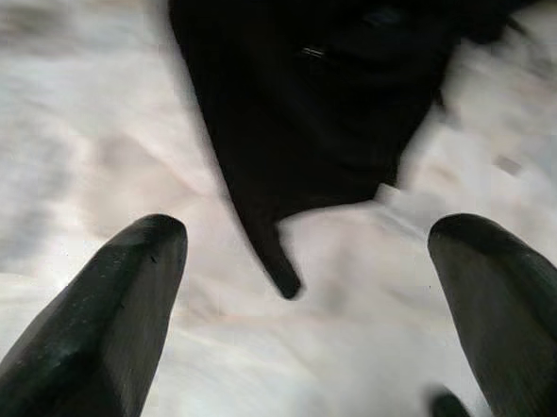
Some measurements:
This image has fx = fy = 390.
Point x=8, y=237 has a depth from the camera of 87.3 centimeters.
Point x=155, y=339 has a depth from the camera of 7.6 centimeters.
Point x=364, y=283 has a depth from the camera of 84.3 centimeters.
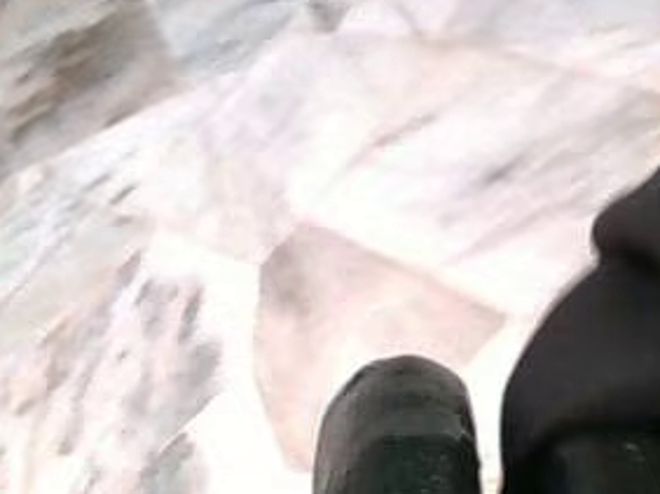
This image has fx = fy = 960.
Point x=155, y=158 has a depth from the camera of 135.2 centimeters.
Point x=298, y=179 has a depth from the camera of 119.1 centimeters.
Point x=410, y=211 has a depth from the camera of 106.9 centimeters.
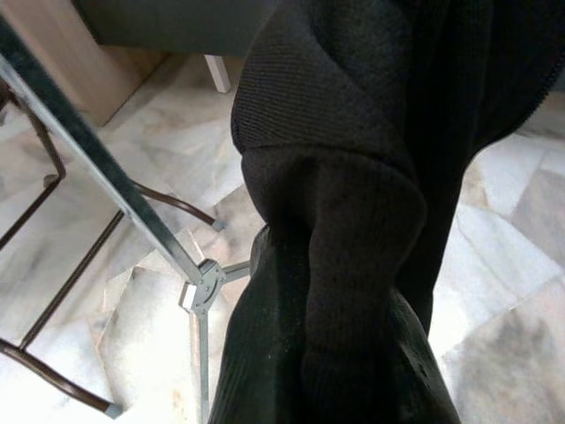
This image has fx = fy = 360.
Point x=303, y=117 has a depth from the camera of 6.0 centimeters.
Point x=454, y=291 has a depth from the camera of 75.6 centimeters.
Point x=286, y=44 has a depth from the camera of 6.4 centimeters.
